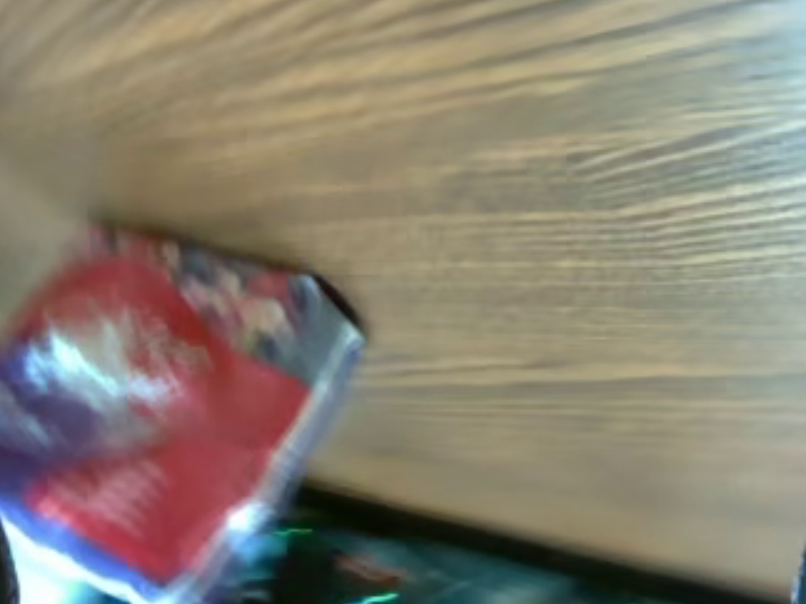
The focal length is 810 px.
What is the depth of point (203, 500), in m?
0.27
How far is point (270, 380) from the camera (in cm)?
28.6
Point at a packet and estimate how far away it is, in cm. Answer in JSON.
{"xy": [138, 418], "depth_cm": 28.4}
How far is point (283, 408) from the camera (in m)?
0.28
